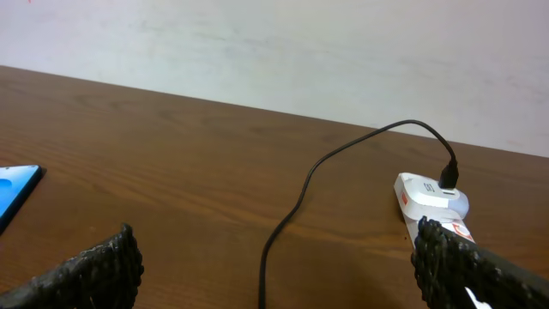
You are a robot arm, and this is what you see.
Is the phone at (20, 177) within a radius of 20 centimetres around the gripper fingertips?
Answer:
no
